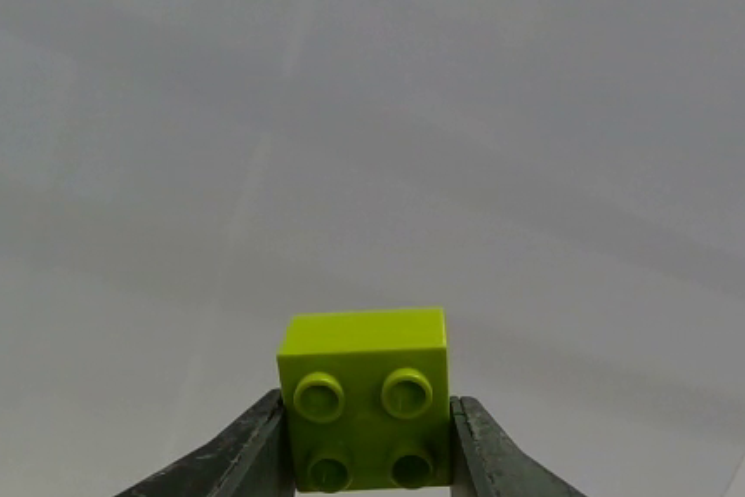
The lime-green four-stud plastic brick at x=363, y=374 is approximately 3.0 cm in width.
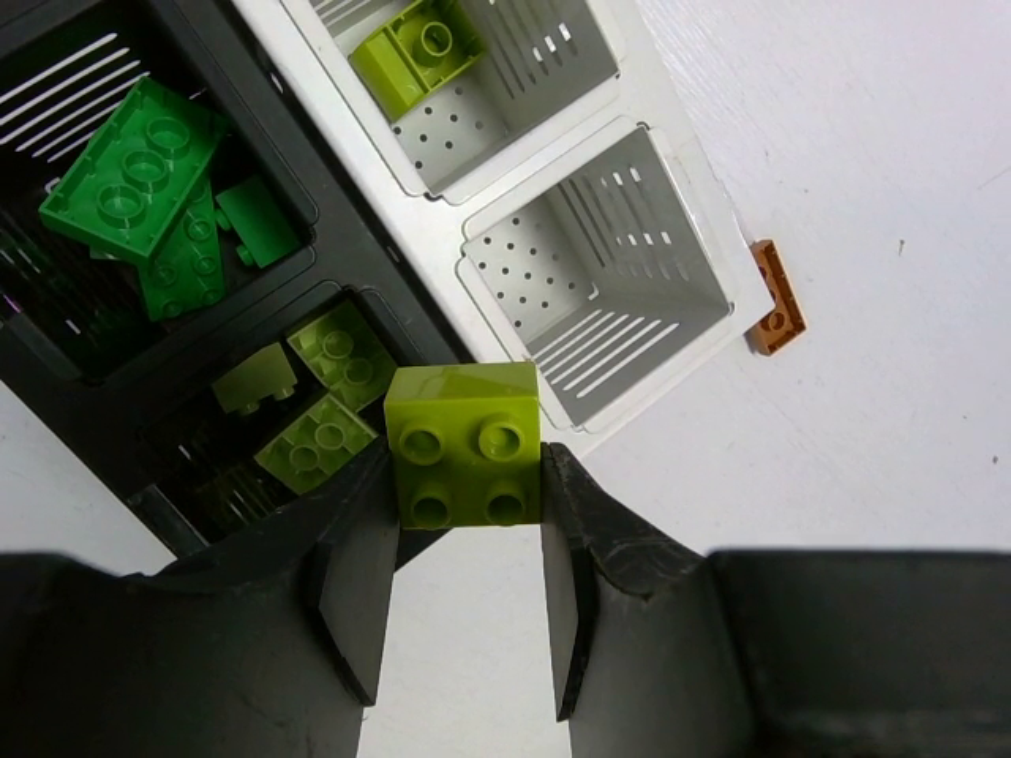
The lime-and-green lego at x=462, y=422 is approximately 3.1 cm in width.
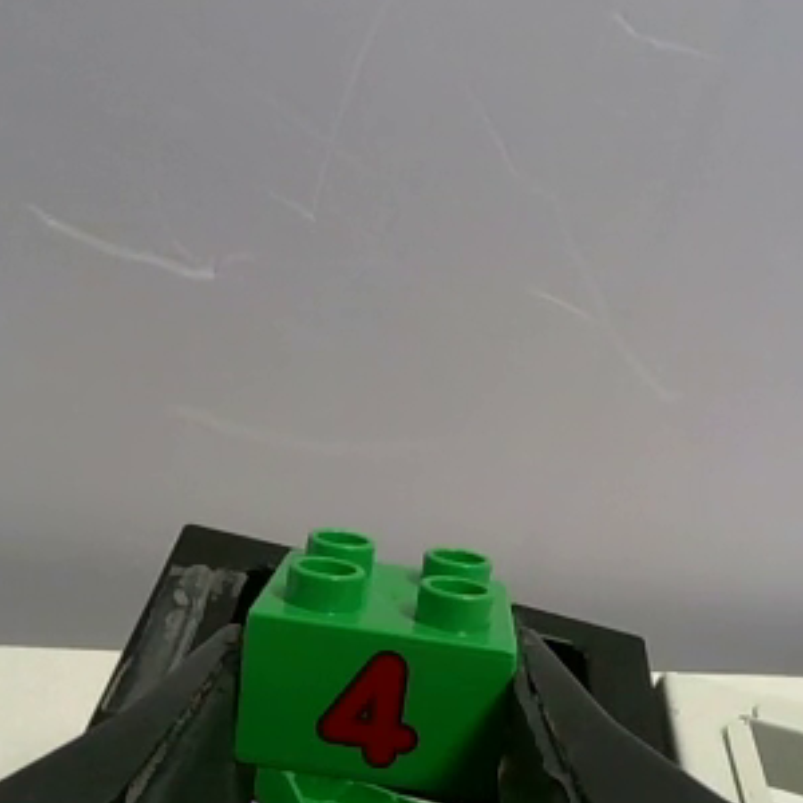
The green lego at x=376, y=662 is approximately 3.1 cm in width.
